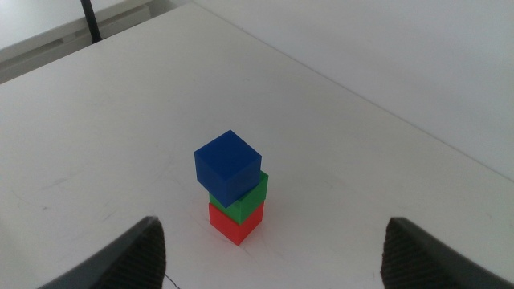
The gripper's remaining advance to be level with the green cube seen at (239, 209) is 259 mm.
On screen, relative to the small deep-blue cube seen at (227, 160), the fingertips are lower.
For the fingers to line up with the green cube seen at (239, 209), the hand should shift 27 mm to the left.
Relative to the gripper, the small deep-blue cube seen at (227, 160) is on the left.
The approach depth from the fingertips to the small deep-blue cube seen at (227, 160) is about 256 mm.
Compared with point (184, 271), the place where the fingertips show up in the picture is higher.
